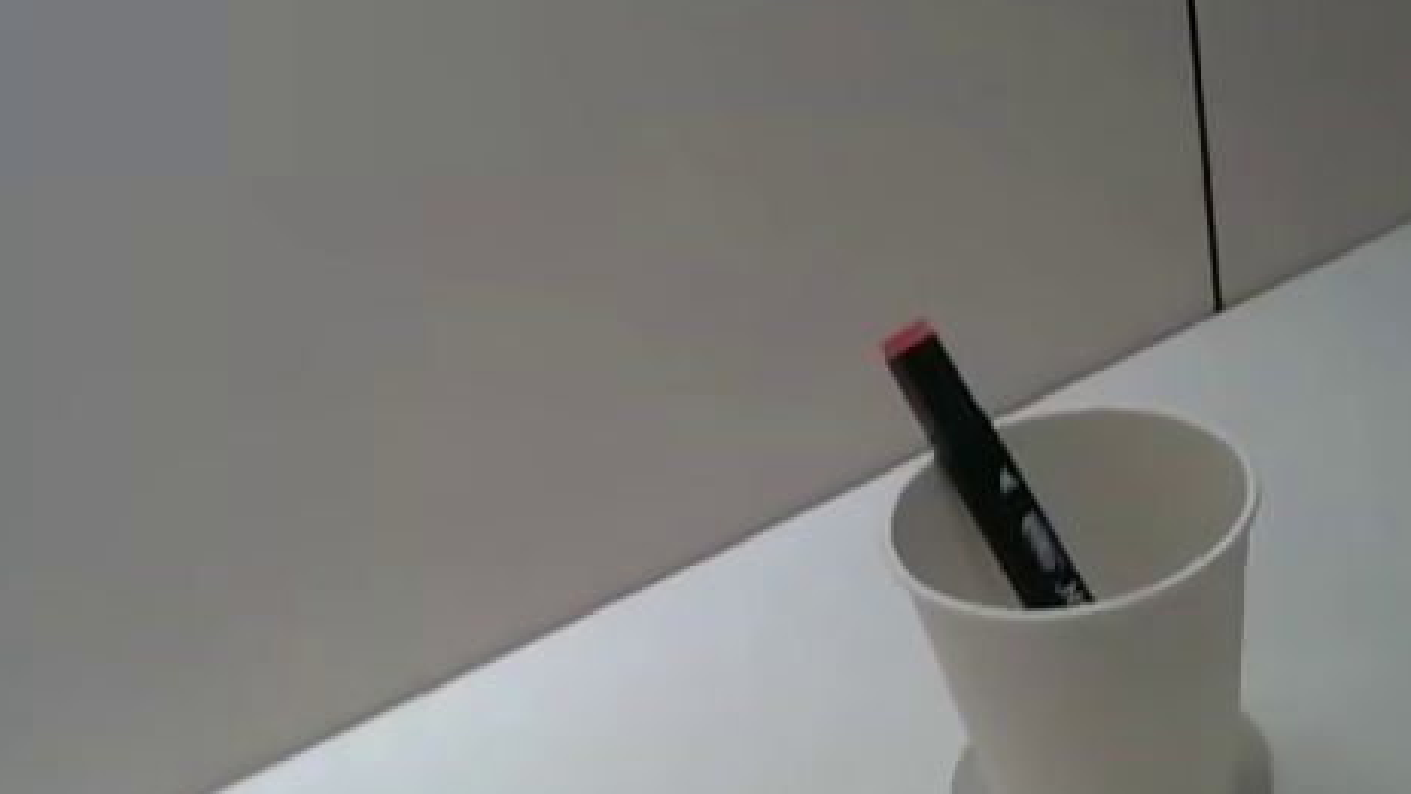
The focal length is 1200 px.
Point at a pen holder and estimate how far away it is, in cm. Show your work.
Position in the image: (1099, 707)
Endpoints: (931, 641), (1237, 660)
Apparent span = √((1237 - 931)² + (660 - 641)²) = 307 px
Actual span ≈ 7.1 cm
Distance from the camera = focal length · actual span / apparent span = 1200 · 7.1 / 307 = 27.8 cm
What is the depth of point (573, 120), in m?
0.416
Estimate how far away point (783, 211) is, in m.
0.464
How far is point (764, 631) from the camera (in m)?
0.447
